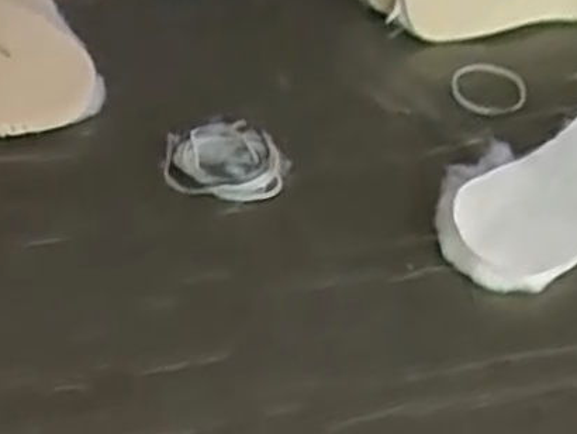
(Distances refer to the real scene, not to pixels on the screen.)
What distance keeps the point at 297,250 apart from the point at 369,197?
0.062 metres

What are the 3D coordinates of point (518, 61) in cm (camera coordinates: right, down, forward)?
(15.2, -10.4, 63.7)

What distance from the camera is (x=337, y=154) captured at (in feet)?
1.792

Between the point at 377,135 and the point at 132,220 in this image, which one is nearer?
the point at 132,220

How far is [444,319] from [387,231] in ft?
0.211

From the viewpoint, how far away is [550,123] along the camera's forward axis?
0.576m

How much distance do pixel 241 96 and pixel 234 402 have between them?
20.9 cm

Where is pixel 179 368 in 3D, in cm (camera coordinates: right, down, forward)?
(-4.9, 6.8, 41.8)

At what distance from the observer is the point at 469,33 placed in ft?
2.139

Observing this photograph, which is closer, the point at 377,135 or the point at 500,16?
the point at 377,135

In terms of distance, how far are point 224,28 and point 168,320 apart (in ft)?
0.824

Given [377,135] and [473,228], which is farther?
[377,135]

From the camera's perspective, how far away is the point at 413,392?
0.428m

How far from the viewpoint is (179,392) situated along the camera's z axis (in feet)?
1.337

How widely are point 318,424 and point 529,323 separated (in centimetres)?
12.9

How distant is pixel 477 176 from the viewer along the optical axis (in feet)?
1.680

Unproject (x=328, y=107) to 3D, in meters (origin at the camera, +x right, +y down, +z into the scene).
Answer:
(0.024, -0.067, 0.573)

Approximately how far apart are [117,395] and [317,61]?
28.6 cm

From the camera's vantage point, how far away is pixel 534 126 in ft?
1.878

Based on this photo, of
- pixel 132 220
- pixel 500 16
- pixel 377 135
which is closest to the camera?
pixel 132 220

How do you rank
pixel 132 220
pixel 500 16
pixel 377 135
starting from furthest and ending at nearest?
pixel 500 16
pixel 377 135
pixel 132 220

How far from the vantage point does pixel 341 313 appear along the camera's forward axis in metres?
0.458

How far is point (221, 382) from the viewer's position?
0.415 metres
